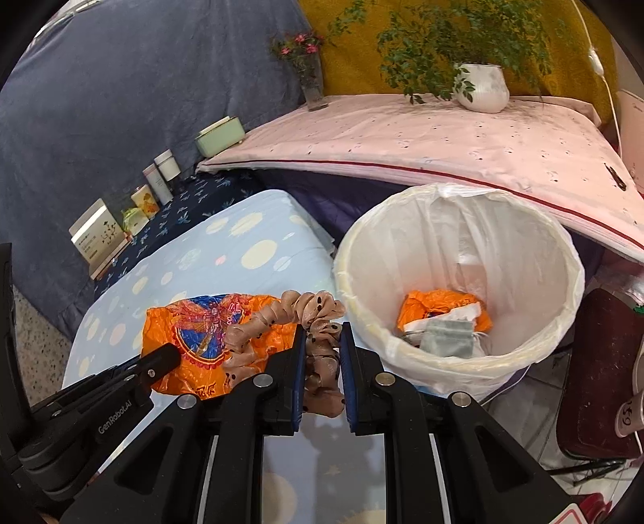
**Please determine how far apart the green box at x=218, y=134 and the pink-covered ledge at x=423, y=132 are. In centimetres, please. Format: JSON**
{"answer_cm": 76.8}

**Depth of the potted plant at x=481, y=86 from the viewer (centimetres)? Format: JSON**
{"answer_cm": 38.9}

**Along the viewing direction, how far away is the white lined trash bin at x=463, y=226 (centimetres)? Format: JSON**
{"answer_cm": 29.9}

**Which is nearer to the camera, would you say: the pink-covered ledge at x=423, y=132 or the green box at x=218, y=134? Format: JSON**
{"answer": "pink-covered ledge"}

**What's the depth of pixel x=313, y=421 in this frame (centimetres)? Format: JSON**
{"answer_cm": 16.2}

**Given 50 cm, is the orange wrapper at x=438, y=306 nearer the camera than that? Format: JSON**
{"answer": true}

